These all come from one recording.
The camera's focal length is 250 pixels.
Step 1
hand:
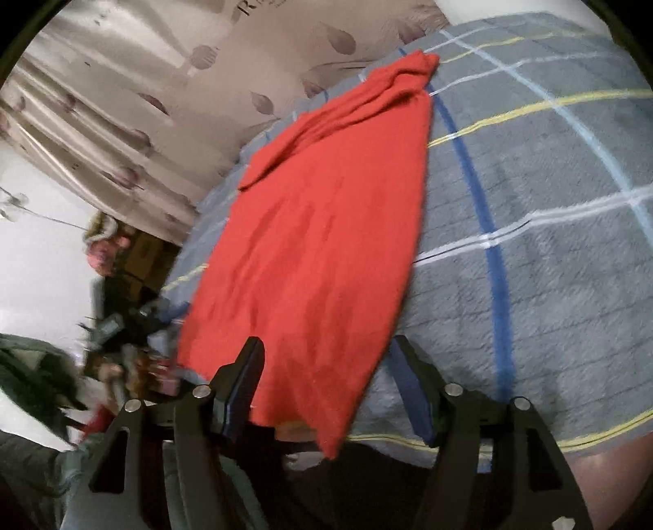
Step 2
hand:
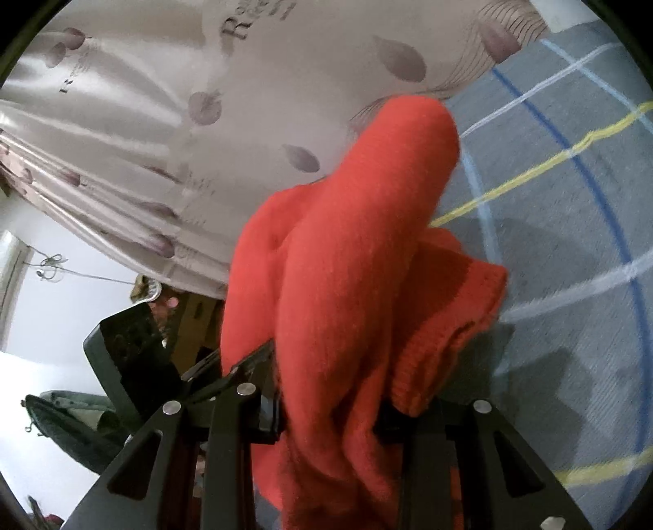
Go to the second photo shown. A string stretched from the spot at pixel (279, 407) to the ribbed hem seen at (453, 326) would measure 6.6 cm.
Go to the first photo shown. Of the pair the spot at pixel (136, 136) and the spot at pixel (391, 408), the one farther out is the spot at pixel (136, 136).
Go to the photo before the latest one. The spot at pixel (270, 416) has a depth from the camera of 14.4 cm.
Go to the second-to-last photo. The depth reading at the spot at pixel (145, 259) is 104.5 cm.
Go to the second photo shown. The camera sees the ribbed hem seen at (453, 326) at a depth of 7.8 cm.
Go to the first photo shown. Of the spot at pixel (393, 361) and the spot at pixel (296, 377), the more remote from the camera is the spot at pixel (296, 377).
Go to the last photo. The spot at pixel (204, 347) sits 111.7 cm from the camera.
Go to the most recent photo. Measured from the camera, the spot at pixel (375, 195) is 6.2 cm away.
